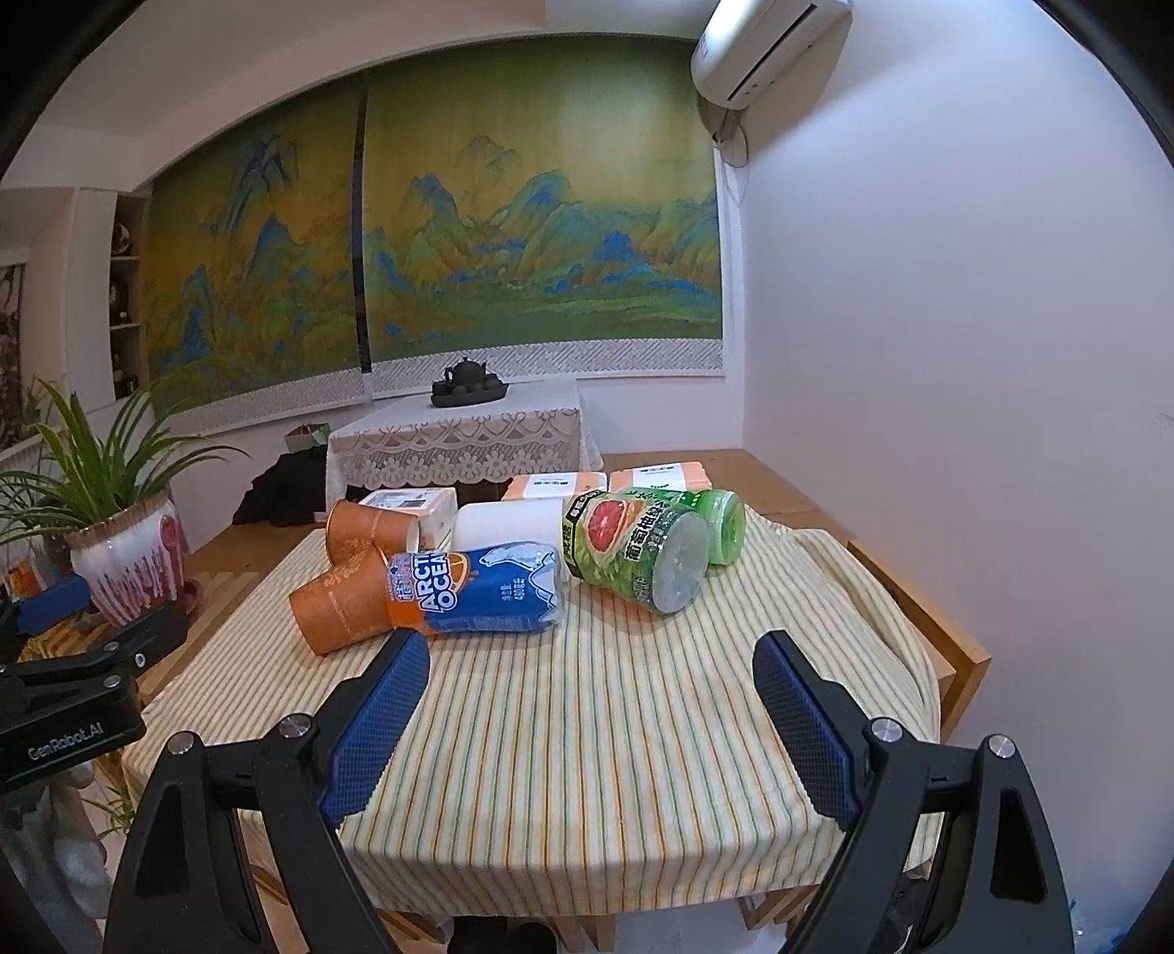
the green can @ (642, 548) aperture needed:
8 centimetres.
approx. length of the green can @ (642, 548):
12 centimetres.
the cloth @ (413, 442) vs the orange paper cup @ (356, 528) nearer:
The orange paper cup.
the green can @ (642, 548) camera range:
31 centimetres.
